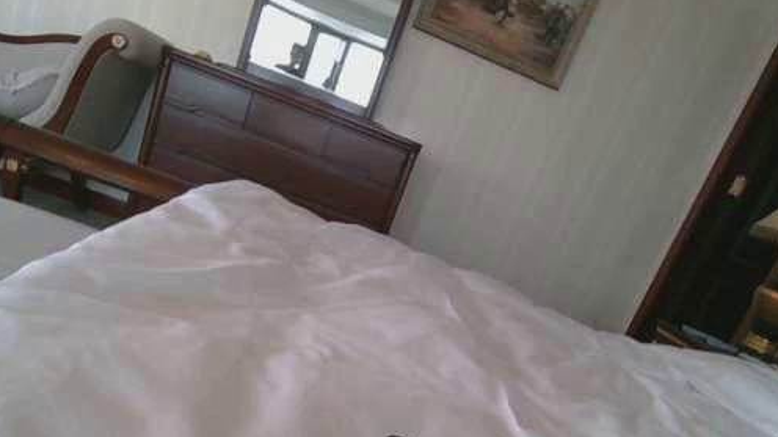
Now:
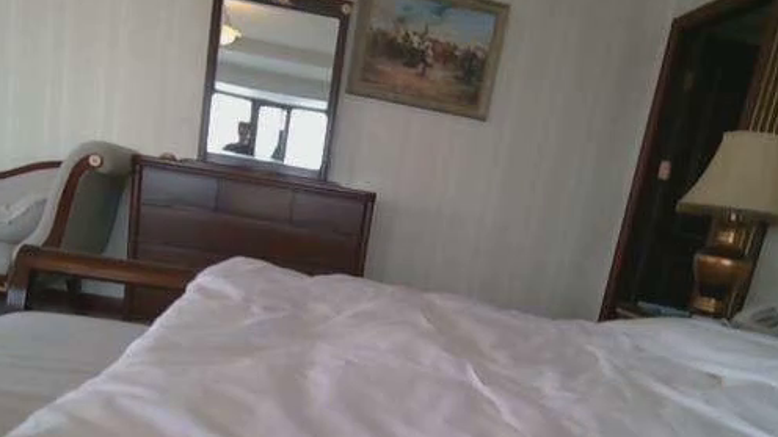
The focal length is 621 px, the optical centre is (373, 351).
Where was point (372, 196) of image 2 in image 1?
[417, 148]
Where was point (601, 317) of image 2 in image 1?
[631, 330]
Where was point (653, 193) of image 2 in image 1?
[718, 209]
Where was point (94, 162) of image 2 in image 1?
[118, 43]
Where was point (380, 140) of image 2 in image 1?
[438, 88]
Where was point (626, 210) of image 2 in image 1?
[685, 221]
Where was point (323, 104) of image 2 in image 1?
[386, 41]
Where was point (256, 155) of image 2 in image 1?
[305, 80]
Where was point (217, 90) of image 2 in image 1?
[271, 1]
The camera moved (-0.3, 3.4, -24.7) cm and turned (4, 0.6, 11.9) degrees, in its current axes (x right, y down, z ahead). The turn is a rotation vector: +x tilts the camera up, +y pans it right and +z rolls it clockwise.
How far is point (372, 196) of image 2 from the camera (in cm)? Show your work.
Match in image 1: (417, 148)
Lens distortion: small
Corrected for the turn = (417, 148) rotated by (-4, -0.6, -11.9) degrees = (372, 191)
Disparity in y = 191 − 196 = -5 px, too small to triangulate
Estimated depth ≈ 300.9 cm
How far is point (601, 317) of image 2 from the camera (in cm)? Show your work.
Match in image 1: (631, 330)
Lens distortion: small
Corrected for the turn = (631, 330) rotated by (-4, -0.6, -11.9) degrees = (617, 321)
Disparity in x = 617 − 601 = 16 px
Pixels from centre = 617 − 373 = 244 px
Depth = (focal length × move right − pixels from centre × move ahead) ÷ disparity = (621 × (-0.3) − 244 × (-24.7)) ÷ 16 = (-186.3 − (-6026.8)) ÷ 16 = 5840.5 ÷ 16 = 365.0 cm
